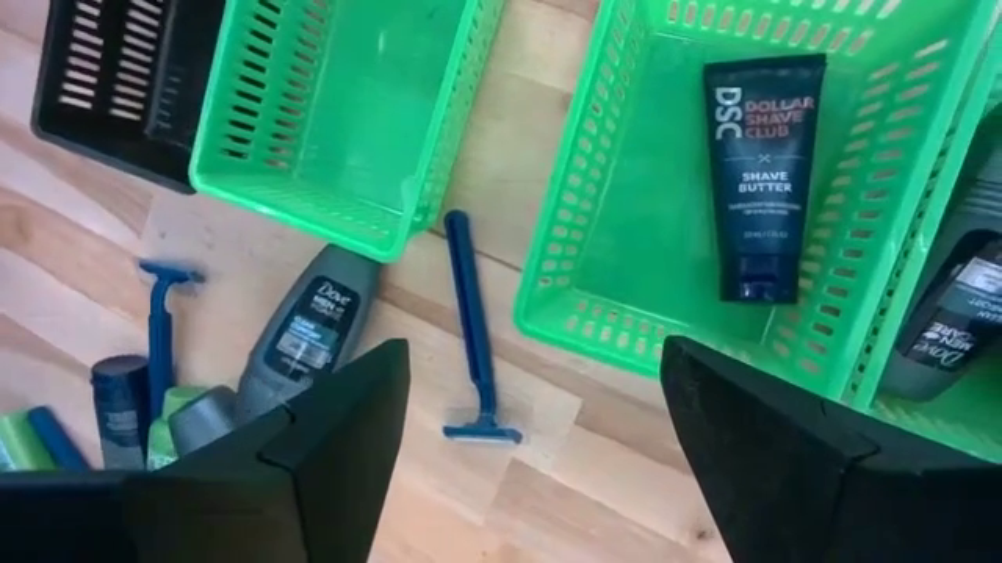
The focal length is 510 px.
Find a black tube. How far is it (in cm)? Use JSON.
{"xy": [764, 172], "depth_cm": 19.8}
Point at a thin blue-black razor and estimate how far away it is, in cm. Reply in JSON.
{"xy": [467, 327], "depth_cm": 25.3}
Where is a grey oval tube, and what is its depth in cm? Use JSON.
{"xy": [306, 338], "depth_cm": 24.8}
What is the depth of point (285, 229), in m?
0.288
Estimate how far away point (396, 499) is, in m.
0.279
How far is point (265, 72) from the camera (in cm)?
24.6
